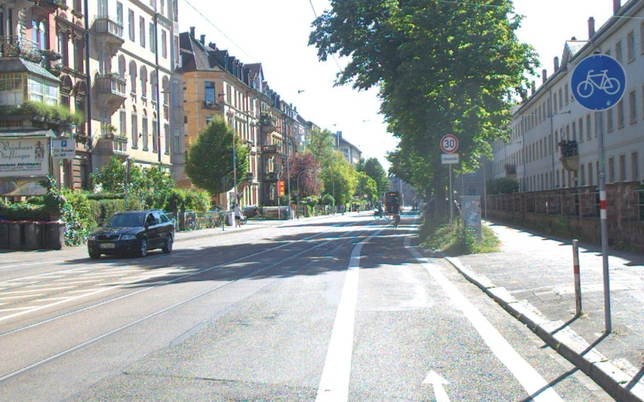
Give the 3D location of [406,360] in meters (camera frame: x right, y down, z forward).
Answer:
(0.84, 1.51, 8.56)

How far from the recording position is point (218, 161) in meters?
77.7

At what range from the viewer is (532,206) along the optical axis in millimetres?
41366

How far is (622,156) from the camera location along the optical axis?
156ft

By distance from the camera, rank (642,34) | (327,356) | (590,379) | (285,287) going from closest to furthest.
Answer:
(590,379), (327,356), (285,287), (642,34)

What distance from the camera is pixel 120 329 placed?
1137 centimetres

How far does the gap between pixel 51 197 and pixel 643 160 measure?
1108 inches

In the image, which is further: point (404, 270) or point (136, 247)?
point (136, 247)

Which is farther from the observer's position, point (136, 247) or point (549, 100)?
point (549, 100)

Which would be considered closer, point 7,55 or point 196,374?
point 196,374

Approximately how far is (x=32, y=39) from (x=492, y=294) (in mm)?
39188

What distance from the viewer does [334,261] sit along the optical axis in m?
22.8

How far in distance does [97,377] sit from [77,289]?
982 centimetres

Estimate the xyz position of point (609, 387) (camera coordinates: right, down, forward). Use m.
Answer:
(2.49, 1.54, 7.46)

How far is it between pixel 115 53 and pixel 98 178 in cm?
1323

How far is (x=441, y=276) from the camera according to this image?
58.5 ft

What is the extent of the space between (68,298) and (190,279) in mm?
3577

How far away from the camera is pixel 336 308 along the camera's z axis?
41.9ft

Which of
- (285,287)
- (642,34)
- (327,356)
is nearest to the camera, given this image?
(327,356)

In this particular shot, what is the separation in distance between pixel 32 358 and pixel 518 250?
16301mm

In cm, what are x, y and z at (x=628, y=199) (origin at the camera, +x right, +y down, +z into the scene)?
(772, -4, 2170)

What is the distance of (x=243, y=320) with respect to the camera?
11.6m

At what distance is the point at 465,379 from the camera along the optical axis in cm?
778
